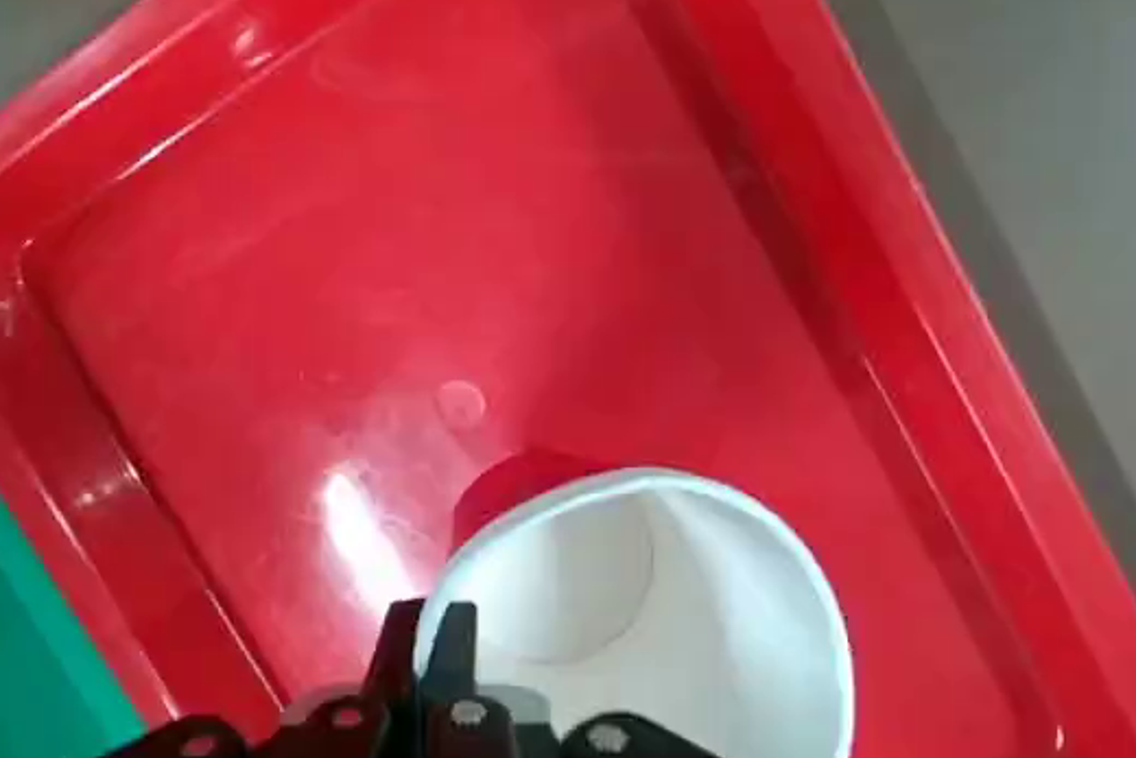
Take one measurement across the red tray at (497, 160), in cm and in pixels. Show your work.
True size ≈ 25.7 cm
Edges: (124, 680), (949, 249)
Apparent size = √((949 - 124)² + (680 - 249)²) = 931 px
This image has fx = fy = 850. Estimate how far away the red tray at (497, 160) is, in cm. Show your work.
Distance from the camera = focal length × true size / apparent size = 850 × 25.7 / 931 = 23.5 cm
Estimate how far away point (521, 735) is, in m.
0.11
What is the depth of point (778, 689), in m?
0.15
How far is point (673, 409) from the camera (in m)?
0.24
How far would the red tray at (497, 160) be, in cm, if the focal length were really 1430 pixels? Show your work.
Distance from the camera = focal length × true size / apparent size = 1430 × 25.7 / 931 = 39.5 cm
